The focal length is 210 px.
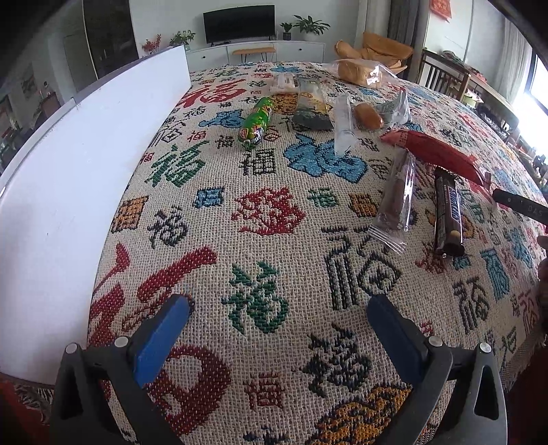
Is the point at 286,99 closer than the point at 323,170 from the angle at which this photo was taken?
No

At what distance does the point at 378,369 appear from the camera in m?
0.087

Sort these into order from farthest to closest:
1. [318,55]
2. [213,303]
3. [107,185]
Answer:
[318,55]
[107,185]
[213,303]

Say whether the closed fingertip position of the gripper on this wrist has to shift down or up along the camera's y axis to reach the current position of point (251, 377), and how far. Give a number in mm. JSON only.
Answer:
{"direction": "down", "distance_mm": 37}

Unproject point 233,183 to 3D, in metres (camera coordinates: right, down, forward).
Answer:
(-0.034, -0.040, 0.158)

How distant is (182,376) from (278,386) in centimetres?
5.2

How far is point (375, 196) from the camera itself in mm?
152

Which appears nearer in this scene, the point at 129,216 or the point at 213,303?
the point at 213,303

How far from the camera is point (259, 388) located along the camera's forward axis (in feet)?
0.279

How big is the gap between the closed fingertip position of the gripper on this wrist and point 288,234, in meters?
0.036

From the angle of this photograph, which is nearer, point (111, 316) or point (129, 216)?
point (111, 316)

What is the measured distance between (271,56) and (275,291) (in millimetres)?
2756

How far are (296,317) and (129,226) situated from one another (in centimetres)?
14.2

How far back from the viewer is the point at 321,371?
0.090m

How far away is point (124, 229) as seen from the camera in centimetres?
13.7

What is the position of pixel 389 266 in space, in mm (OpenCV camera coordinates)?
(72, 20, 120)

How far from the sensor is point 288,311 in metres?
0.108

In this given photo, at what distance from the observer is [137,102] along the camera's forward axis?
158mm

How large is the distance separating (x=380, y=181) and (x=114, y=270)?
223 mm

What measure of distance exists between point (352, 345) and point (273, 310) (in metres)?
0.047

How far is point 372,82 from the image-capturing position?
0.950ft

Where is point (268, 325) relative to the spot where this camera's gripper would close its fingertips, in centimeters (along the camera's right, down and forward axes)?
(-0.4, 1.2, -2.7)

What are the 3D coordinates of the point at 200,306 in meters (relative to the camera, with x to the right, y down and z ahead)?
(-0.043, 0.040, 0.109)

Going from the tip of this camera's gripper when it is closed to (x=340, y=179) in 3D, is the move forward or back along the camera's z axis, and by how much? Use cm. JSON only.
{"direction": "forward", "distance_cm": 3.1}

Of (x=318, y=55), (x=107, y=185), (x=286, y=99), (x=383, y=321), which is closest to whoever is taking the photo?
(x=383, y=321)

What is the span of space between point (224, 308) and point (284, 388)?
0.054 meters

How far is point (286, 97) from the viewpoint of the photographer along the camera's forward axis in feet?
0.847
